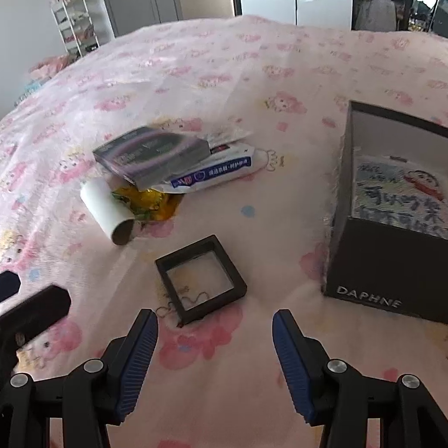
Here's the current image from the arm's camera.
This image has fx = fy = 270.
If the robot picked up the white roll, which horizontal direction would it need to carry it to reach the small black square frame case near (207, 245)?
Right.
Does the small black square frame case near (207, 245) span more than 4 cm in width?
Yes.
